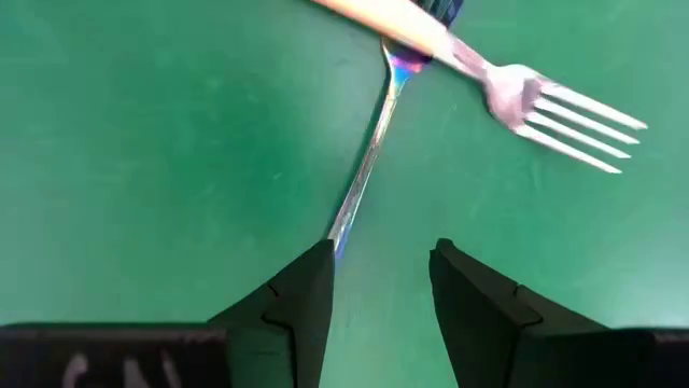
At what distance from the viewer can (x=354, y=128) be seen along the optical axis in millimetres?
131

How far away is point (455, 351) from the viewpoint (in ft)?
0.276

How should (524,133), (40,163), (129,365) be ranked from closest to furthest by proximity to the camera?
(129,365)
(40,163)
(524,133)

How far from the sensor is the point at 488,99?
138mm

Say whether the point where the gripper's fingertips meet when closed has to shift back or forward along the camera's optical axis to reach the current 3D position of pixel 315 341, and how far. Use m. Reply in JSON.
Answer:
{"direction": "back", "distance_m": 0.031}

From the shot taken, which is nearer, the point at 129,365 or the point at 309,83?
the point at 129,365

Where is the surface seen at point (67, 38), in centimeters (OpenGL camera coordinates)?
(-8.6, 4.8, -10.6)

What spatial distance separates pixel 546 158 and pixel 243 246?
0.135m

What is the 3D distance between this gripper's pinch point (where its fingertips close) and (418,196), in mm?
44

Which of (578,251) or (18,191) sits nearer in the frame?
(18,191)

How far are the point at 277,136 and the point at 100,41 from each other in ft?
0.201

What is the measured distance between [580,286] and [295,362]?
171mm

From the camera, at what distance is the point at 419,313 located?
162mm

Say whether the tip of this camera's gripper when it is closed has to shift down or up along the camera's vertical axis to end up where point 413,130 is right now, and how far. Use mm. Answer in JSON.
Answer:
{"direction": "up", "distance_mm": 44}

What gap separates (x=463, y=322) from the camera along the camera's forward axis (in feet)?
0.259

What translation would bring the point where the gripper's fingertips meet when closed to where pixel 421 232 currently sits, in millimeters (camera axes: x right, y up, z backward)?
(21, 3, -41)

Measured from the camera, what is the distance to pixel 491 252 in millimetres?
160

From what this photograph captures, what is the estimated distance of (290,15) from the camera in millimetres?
117

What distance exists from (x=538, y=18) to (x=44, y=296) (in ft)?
0.700

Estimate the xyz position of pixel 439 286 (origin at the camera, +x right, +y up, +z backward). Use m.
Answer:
(0.024, -0.024, -0.093)

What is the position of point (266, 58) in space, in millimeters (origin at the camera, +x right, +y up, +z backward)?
(-28, 47, -118)

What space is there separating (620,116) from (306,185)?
143 mm

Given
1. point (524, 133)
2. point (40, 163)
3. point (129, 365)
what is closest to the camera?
point (129, 365)

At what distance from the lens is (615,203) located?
16.8 centimetres

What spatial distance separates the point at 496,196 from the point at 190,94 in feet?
0.425

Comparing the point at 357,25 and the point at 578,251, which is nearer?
the point at 357,25

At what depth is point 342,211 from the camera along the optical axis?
0.448ft
